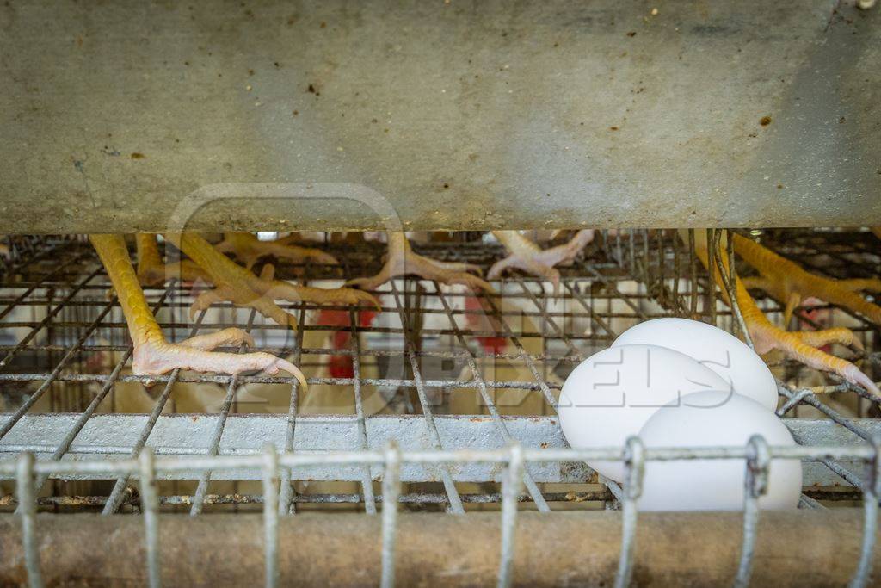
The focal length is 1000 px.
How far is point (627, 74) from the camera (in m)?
0.342
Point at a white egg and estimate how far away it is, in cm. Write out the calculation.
Location: (625, 394)
Opposite edges: (563, 428), (694, 361)
Span in the image = √((694 − 563)² + (428 − 361)²) = 147 px
True span ≈ 4.9 cm
Depth = focal length × true span / span in the image = 1000 × 4.9 / 147 = 33.3 cm
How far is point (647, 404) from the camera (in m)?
0.326
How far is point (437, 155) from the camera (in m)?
0.366
